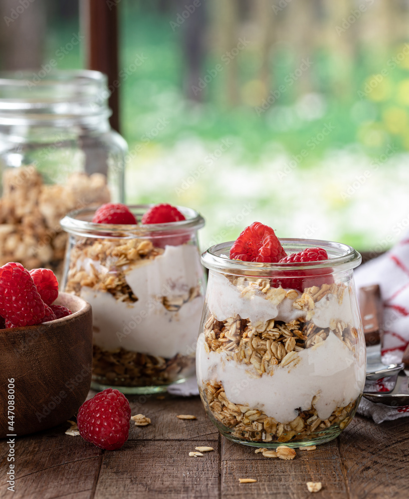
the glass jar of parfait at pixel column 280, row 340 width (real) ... 0.068 m.
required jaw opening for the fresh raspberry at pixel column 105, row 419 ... 0.021 m.
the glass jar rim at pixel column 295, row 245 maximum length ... 0.065 m.
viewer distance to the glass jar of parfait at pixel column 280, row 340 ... 0.381 m.
